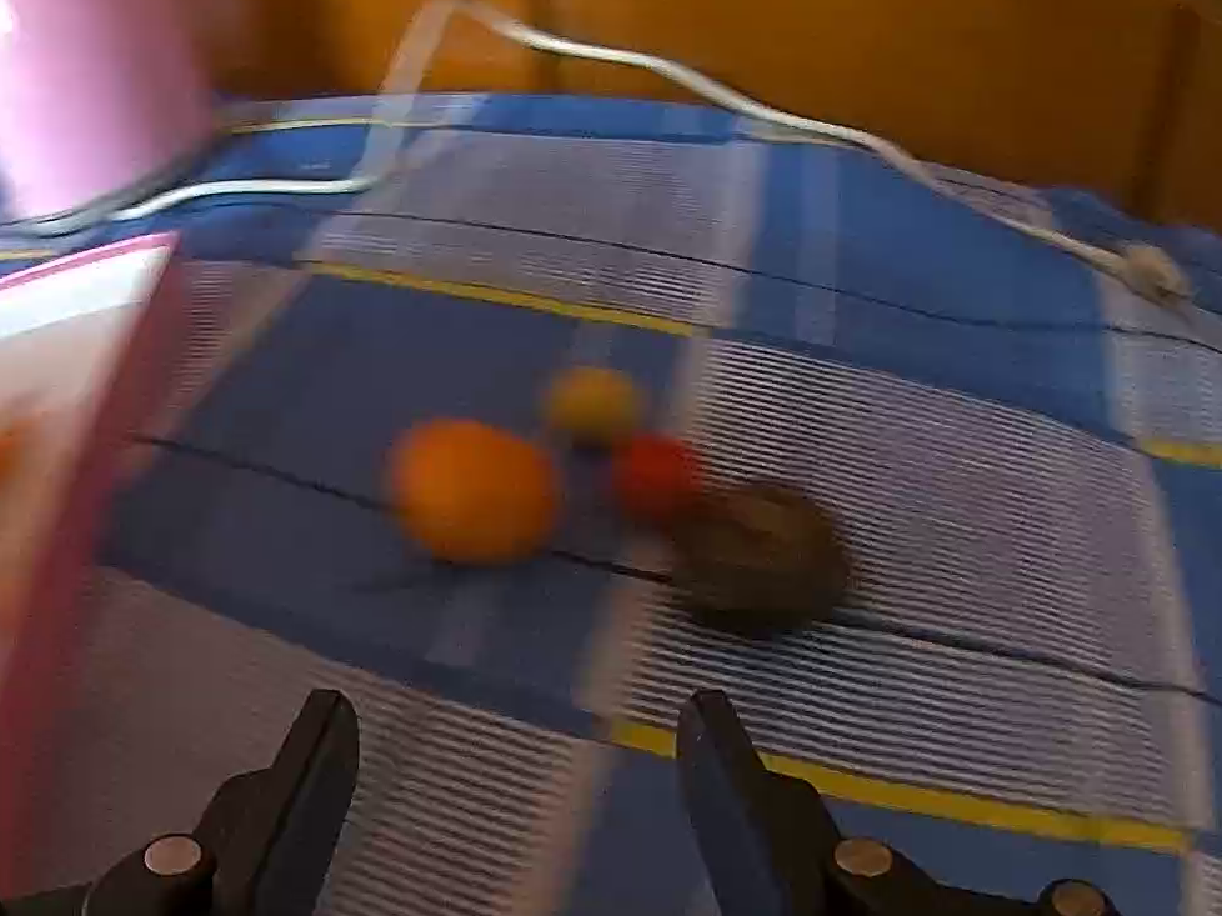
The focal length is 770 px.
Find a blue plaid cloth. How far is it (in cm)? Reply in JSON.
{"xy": [971, 255], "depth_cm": 26.7}
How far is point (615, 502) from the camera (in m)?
0.22
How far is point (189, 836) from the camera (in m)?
0.08
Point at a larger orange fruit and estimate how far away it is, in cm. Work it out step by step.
Pixel: (477, 492)
Endpoints: (390, 491), (562, 491)
Size in pixels = 562 − 390 = 172 px
Real size ≈ 4.4 cm
Distance = focal length × real size / size in pixels = 770 × 4.4 / 172 = 19.7 cm
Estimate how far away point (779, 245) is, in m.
0.30
